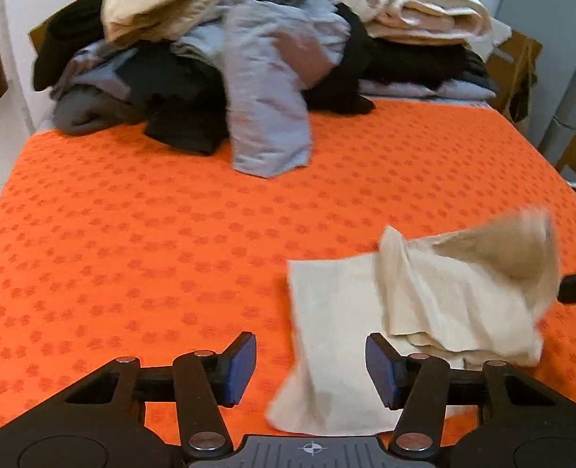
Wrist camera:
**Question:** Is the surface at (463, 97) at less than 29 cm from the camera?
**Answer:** Nope.

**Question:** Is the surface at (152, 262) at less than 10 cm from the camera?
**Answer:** Nope.

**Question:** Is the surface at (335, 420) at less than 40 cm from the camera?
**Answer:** Yep.

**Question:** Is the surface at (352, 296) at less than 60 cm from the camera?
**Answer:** Yep.

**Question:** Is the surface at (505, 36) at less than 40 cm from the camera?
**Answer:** Nope.

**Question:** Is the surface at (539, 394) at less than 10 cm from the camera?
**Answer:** Yep.

